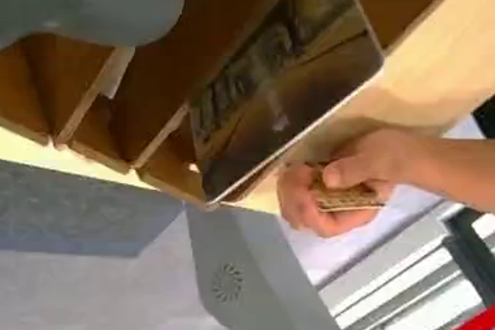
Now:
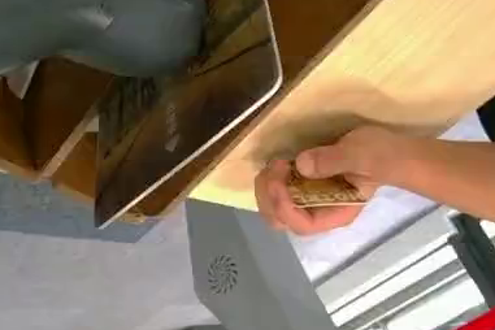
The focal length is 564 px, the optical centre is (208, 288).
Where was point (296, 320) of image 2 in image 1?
[302, 324]
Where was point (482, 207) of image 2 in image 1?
[488, 201]
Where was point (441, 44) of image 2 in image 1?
[447, 47]
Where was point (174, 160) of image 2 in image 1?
[282, 140]
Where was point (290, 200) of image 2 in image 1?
[315, 204]
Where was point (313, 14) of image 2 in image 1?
[381, 15]
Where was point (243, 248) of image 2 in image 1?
[246, 256]
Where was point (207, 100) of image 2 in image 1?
[309, 86]
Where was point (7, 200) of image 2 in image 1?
[9, 219]
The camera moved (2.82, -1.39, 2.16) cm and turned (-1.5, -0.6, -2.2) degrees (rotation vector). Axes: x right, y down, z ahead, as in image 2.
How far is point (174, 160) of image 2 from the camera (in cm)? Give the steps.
Match in image 1: (282, 140)
Lens distortion: small
With the camera's turn undone = (282, 140) rotated by (1.5, 0.6, 2.2) degrees = (295, 127)
Disparity in x = 295 − 174 = 121 px
Pixels from centre = 295 − 208 = 87 px
Depth = (focal length × move right − pixels from centre × move ahead) ÷ disparity = (564 × 2.82 − 87 × 2.16) ÷ 121 = (1590.48 − 187.92) ÷ 121 = 1402.56 ÷ 121 = 11.6 cm
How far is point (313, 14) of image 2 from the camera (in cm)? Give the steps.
Match in image 1: (381, 15)
Lens distortion: small
With the camera's turn undone = (381, 15) rotated by (1.5, 0.6, 2.2) degrees = (401, 3)
Disparity in x = 401 − 313 = 88 px
Pixels from centre = 401 − 208 = 193 px
Depth = (focal length × move right − pixels from centre × move ahead) ÷ disparity = (564 × 2.82 − 193 × 2.16) ÷ 88 = (1590.48 − 416.88) ÷ 88 = 1173.6 ÷ 88 = 13.3 cm
